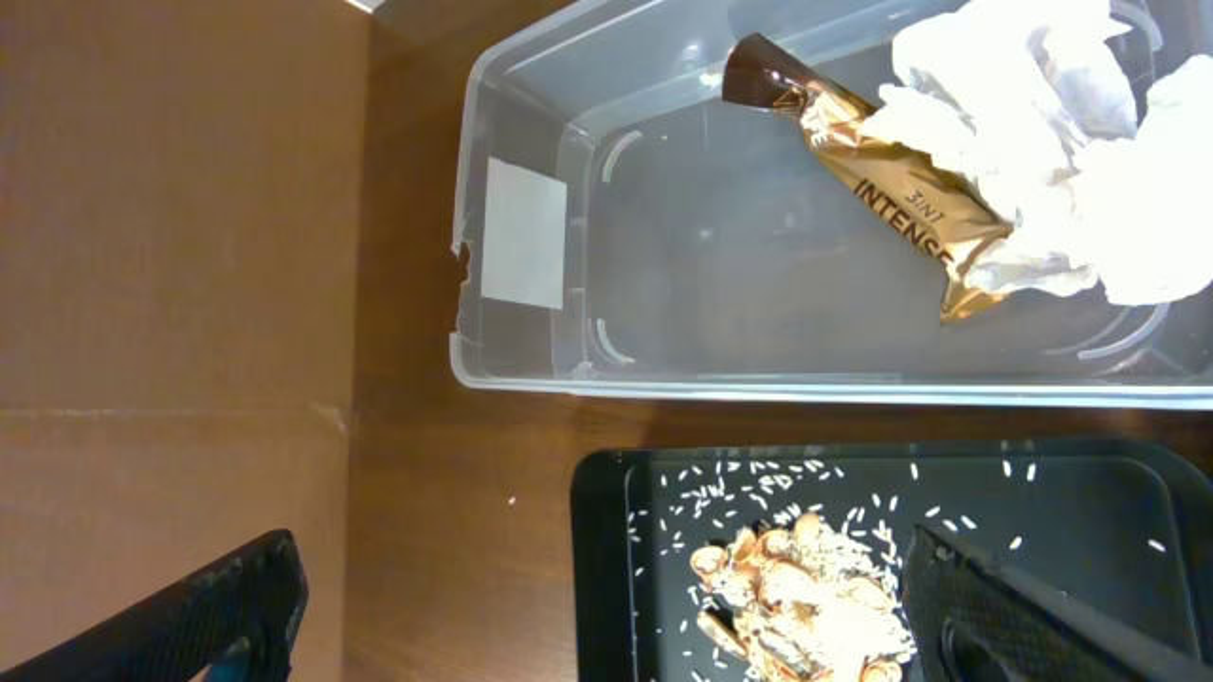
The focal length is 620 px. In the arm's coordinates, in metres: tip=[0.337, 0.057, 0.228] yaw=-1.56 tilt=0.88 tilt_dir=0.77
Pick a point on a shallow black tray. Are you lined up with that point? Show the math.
Shallow black tray: pixel (1119, 495)
Where the gripper would land if lowered vertically: (935, 479)
Offset right in the picture ~ 0.063 m
Offset up in the picture ~ -0.003 m
Picture right, in the arm's axes = (cos(yaw), sin(yaw)) = (cos(-1.56), sin(-1.56)) = (0.011, -1.000)
Picture up, in the arm's axes = (-sin(yaw), cos(yaw)) = (1.000, 0.011)
Move = offset right * picture right + offset up * picture up = 0.063 * (0.011, -1.000) + (-0.003) * (1.000, 0.011) = (-0.002, -0.063) m
Goal = tip + move = (0.337, 0.057) + (-0.002, -0.063) = (0.335, -0.006) m
Length of the move = sqrt((-0.002)**2 + (-0.063)**2) = 0.063 m
Lined up (within 0.02 m)? 0.063 >= 0.02, so no
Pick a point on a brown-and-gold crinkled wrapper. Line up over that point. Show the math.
Brown-and-gold crinkled wrapper: pixel (912, 192)
Where the gripper would land if lowered vertically: (935, 479)
Offset right in the picture ~ 0.005 m, after correcting for the viewing angle (in raw pixels, the point is left of the landing spot)
Offset up in the picture ~ 0.121 m
Picture right, in the arm's axes = (cos(yaw), sin(yaw)) = (cos(-1.56), sin(-1.56)) = (0.011, -1.000)
Picture up, in the arm's axes = (-sin(yaw), cos(yaw)) = (1.000, 0.011)
Move = offset right * picture right + offset up * picture up = 0.005 * (0.011, -1.000) + 0.121 * (1.000, 0.011) = (0.121, -0.004) m
Goal = tip + move = (0.337, 0.057) + (0.121, -0.004) = (0.458, 0.053) m
Length of the move = sqrt(0.121**2 + (-0.004)**2) = 0.121 m
Lined up to begin with (within 0.02 m)? 0.121 >= 0.02, so no
